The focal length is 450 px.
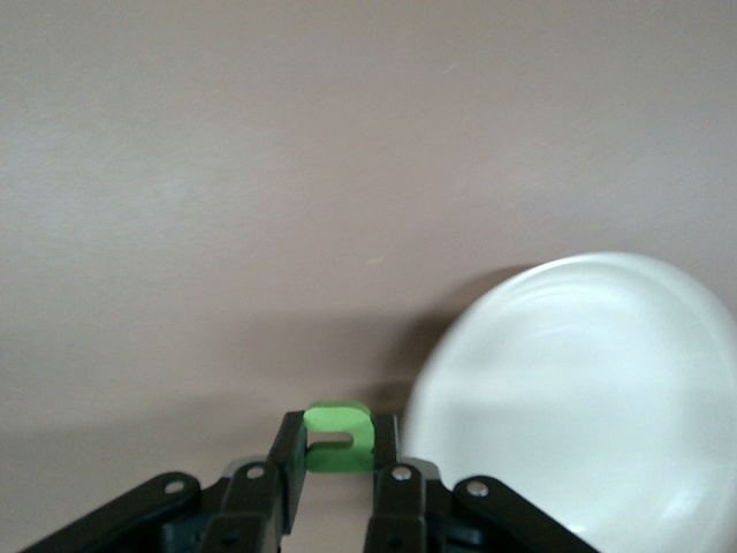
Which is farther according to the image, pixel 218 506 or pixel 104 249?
pixel 104 249

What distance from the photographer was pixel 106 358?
0.211 meters

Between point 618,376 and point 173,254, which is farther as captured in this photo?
point 618,376

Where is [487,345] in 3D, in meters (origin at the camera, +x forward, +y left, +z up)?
(0.231, -0.060, -0.035)

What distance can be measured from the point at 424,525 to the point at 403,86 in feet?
0.667

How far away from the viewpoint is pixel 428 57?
0.230m

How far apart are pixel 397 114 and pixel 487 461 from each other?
0.190m

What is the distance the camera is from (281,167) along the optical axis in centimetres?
22.1

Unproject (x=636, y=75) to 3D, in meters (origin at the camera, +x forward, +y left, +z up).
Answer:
(0.250, -0.150, 0.115)

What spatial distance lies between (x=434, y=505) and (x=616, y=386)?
18.5 cm

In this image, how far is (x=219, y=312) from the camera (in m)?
0.219

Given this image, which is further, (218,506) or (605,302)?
(605,302)

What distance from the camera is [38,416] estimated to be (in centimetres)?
20.8

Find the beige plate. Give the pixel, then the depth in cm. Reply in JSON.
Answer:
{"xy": [599, 393], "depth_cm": 24.8}

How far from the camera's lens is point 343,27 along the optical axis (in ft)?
0.730

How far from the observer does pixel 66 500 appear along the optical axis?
0.211 meters

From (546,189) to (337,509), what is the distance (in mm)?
205

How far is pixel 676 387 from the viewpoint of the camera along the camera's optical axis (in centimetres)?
25.2
